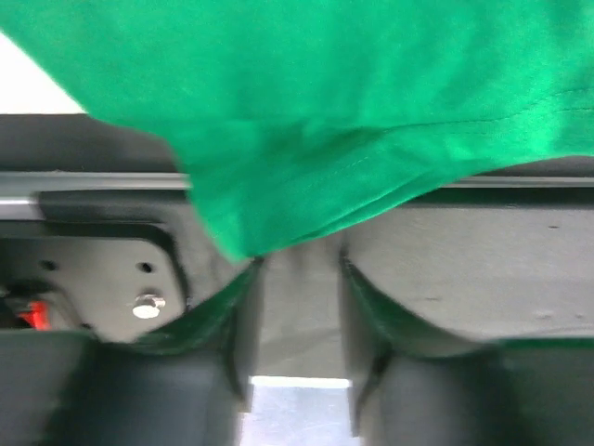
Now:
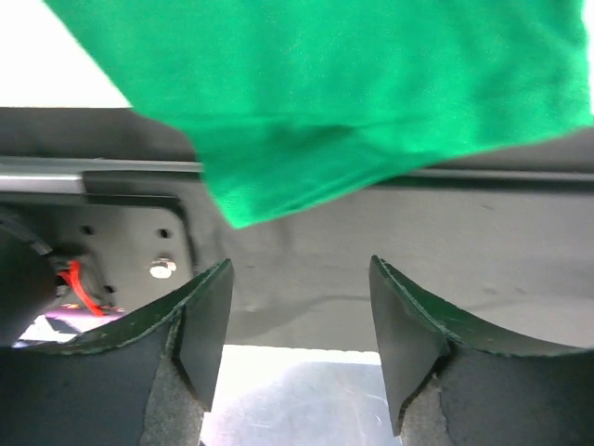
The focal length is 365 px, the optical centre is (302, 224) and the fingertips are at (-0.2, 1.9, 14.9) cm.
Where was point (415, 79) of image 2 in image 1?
[480, 67]
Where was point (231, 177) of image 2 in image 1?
[226, 195]
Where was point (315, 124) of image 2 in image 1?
[330, 128]
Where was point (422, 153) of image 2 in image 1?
[474, 161]
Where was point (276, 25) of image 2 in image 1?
out of view
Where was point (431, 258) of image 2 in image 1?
[477, 284]
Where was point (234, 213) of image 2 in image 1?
[231, 242]
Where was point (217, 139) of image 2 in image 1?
[206, 148]
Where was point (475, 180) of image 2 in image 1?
[538, 190]
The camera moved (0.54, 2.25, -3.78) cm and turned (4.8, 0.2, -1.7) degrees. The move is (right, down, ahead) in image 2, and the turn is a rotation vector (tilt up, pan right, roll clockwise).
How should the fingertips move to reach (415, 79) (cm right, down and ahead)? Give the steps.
In image 1: (480, 67)
Lens distortion: small
Corrected for the turn = (480, 67) rotated by (-4.8, -0.2, 1.7) degrees = (477, 107)
Disparity in x = 477 − 415 = 62 px
Pixels from centre = 477 − 302 = 175 px
Depth = (focal length × move right − pixels from centre × move ahead) ÷ disparity = (365 × 0.54 − 175 × (-3.78)) ÷ 62 = (197.1 − (-661.5)) ÷ 62 = 858.6 ÷ 62 = 13.8 cm
Right of the camera = (x − centre x) × depth ÷ focal length = (415 − 302) × 13.8 ÷ 365 = 4.3 cm
Down from the camera = (y − centre y) × depth ÷ focal length = (79 − 224) × 13.8 ÷ 365 = -5.5 cm
From the fingertips = (right, down, depth) − fingertips = (4.3, -5.5, 13.8) − (-0.2, 1.9, 14.9) = (4.5, -7.4, -1.1) cm
Between the fingers? no
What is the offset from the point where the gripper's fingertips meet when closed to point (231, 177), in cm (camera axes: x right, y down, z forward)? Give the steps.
In image 1: (226, 195)
Lens distortion: small
Corrected for the turn = (226, 195) rotated by (-4.8, -0.2, 1.7) degrees = (225, 223)
Disparity in y = 223 − 177 = 46 px
Pixels from centre = 223 − 224 = -1 px
Depth = (focal length × move down − pixels from centre × move ahead) ÷ disparity = (365 × 2.25 − (-1) × (-3.78)) ÷ 46 = (821.25 − 3.78) ÷ 46 = 817.47 ÷ 46 = 17.8 cm
Right of the camera = (x − centre x) × depth ÷ focal length = (231 − 302) × 17.8 ÷ 365 = -3.5 cm
Down from the camera = (y − centre y) × depth ÷ focal length = (177 − 224) × 17.8 ÷ 365 = -2.3 cm
From the fingertips = (right, down, depth) − fingertips = (-3.5, -2.3, 17.8) − (-0.2, 1.9, 14.9) = (-3.3, -4.2, 2.9) cm
Between the fingers? no
